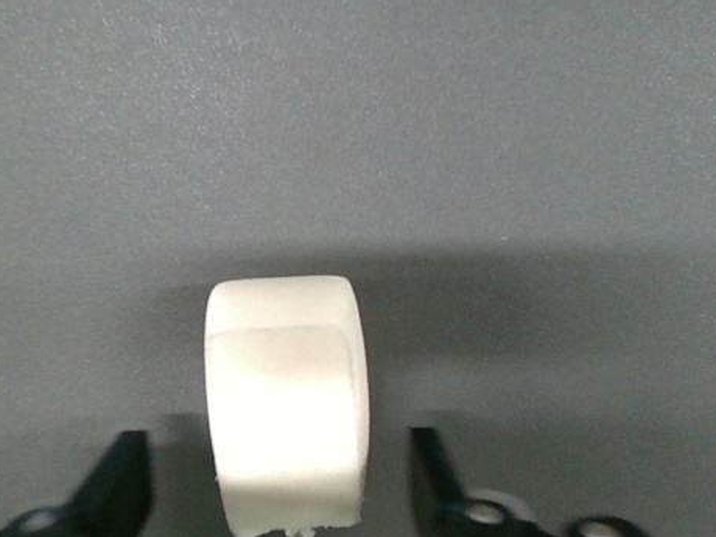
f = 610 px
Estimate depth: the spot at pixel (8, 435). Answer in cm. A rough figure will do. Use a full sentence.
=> Relative to the camera, the spot at pixel (8, 435) sits at a depth of 17 centimetres.
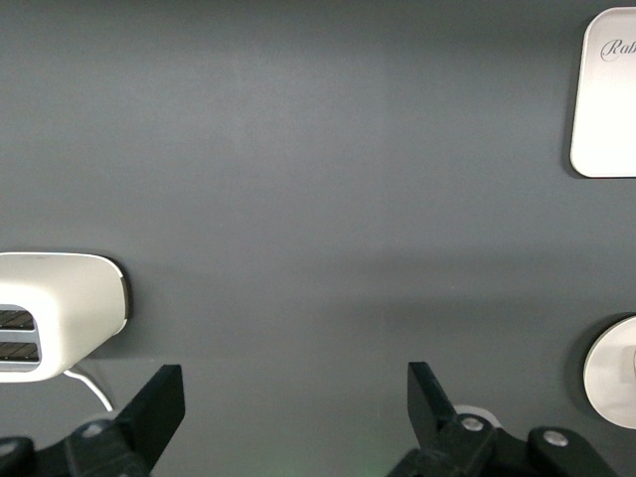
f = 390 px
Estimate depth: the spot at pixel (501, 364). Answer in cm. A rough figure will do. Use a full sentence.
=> Relative to the camera, the spot at pixel (501, 364) sits at a depth of 62 centimetres.
